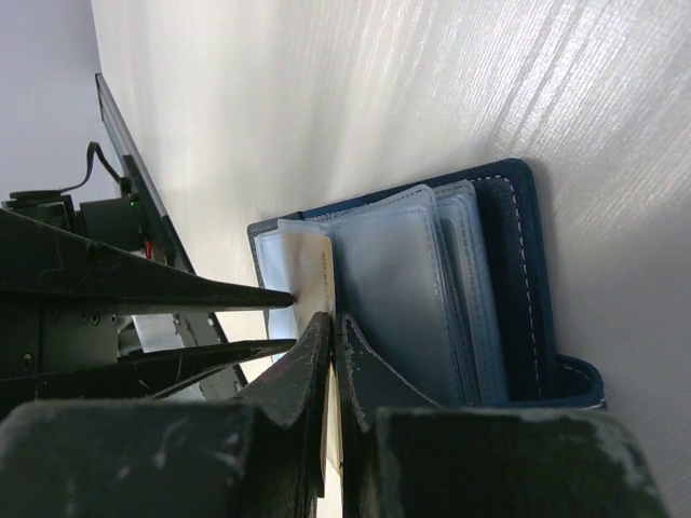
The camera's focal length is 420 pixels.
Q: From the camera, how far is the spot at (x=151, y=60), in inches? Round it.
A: 13 in
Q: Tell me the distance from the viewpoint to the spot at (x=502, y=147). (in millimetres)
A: 90 mm
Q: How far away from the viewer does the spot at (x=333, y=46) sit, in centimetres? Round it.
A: 13 cm
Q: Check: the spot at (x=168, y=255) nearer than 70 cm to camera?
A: yes
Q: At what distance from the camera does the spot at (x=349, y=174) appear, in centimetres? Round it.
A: 14 cm
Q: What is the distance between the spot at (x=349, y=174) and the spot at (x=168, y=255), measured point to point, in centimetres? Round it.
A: 32 cm
